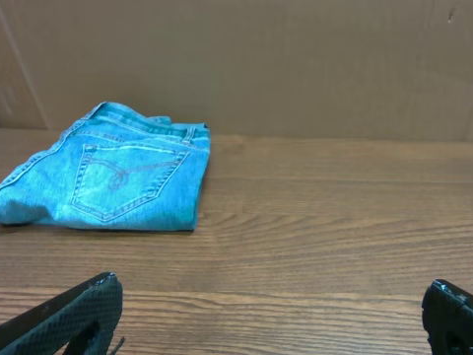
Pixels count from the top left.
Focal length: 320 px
Determine the axial distance between the fingertips and the pale-blue cloth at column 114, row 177.
A) 28 centimeters
B) 56 centimeters
C) 15 centimeters
Answer:
A) 28 centimeters
Does the pale-blue cloth lie left or right of the jaws?
A) left
B) right
Answer:
A) left
